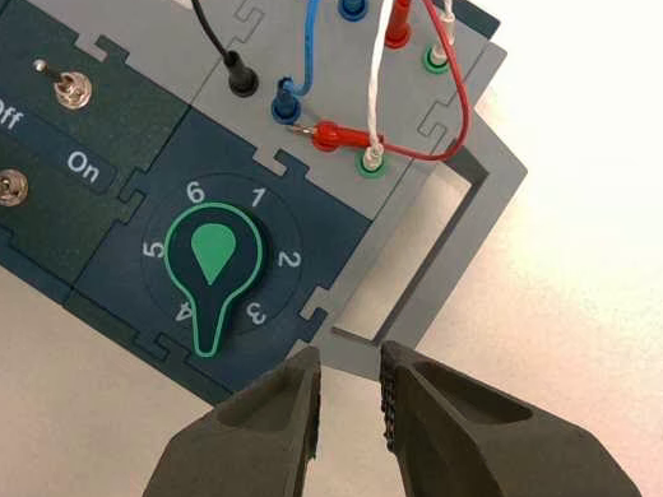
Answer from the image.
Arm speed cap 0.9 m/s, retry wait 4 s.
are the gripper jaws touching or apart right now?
They're apart, with a narrow gap between the tips.
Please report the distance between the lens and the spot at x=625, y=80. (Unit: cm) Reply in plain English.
From the viewpoint of this photo, the spot at x=625, y=80 is 34.6 cm away.
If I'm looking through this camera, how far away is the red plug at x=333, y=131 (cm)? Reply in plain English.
The red plug at x=333, y=131 sits 24.2 cm from the camera.
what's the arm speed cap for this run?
0.9 m/s
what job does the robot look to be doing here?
Working on a control and wiring test board
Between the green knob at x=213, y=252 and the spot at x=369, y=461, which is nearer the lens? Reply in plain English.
Between the spot at x=369, y=461 and the green knob at x=213, y=252, the one closer to the camera is the green knob at x=213, y=252.
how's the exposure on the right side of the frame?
It's very bright, with the pale surface close to washed out.
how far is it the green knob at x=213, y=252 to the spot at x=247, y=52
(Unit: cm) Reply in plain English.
The 3D distance between the green knob at x=213, y=252 and the spot at x=247, y=52 comes to 9.7 cm.
